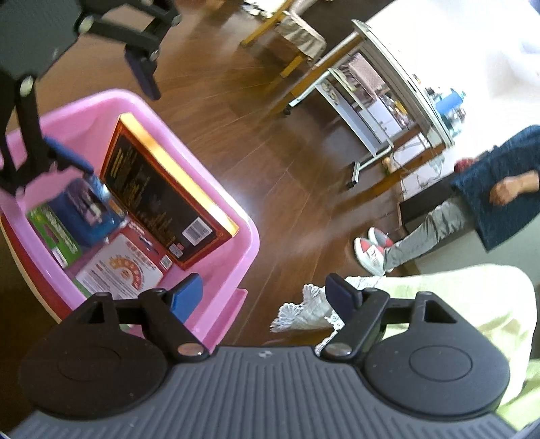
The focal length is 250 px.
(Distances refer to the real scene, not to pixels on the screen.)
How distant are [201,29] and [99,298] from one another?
169.6cm

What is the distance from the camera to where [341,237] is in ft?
3.521

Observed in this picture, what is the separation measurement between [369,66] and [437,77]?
899 mm

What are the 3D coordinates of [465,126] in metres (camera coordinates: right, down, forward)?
(2.280, -1.018, 2.049)

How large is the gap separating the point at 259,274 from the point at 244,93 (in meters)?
0.874

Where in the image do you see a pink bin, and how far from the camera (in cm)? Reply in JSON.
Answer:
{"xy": [250, 236], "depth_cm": 23.9}

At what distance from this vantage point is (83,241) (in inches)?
8.37

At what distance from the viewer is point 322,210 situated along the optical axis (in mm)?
1055

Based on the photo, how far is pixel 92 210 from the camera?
218mm

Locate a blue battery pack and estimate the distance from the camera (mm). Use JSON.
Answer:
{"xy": [84, 209], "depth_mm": 214}

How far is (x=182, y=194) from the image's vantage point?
21.4cm

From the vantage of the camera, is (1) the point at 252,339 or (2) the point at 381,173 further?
(2) the point at 381,173

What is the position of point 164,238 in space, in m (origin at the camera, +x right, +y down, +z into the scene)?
(-0.110, 0.024, 0.256)

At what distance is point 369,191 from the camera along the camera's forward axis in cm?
165.6

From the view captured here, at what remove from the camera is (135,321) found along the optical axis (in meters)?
0.075

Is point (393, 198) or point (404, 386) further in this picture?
point (393, 198)

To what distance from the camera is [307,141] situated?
1.305 meters

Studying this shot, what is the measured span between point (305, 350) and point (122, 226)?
0.844 ft

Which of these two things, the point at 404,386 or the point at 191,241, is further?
the point at 191,241

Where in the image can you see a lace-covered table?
[304, 311]
